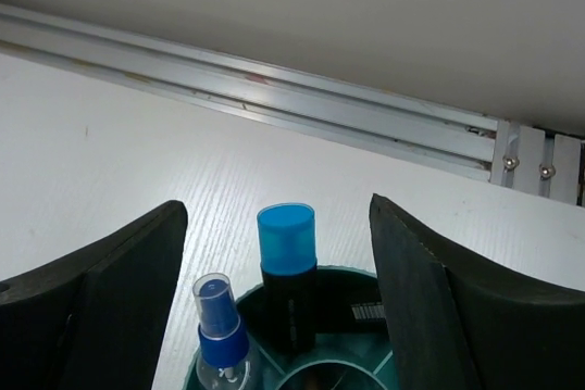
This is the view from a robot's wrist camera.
The breadth of the blue-black highlighter @ (286, 225) is about 25 mm.
The range from the camera to the blue-black highlighter @ (286, 225) is 187 mm.
